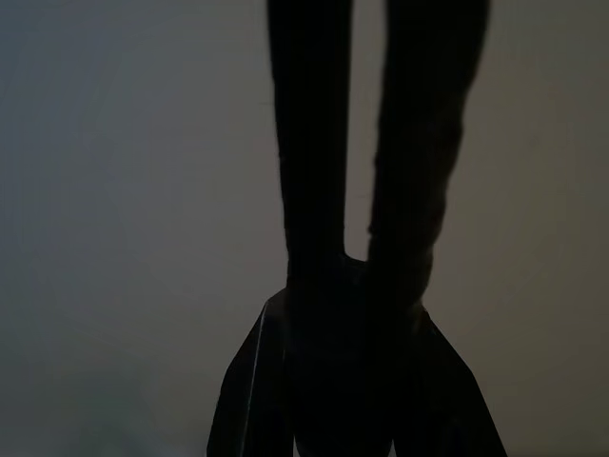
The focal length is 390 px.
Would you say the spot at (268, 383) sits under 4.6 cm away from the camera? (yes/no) No.
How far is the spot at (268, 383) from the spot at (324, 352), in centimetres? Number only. 1.9
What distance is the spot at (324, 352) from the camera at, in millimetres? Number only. 84
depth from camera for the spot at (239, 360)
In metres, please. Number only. 0.074
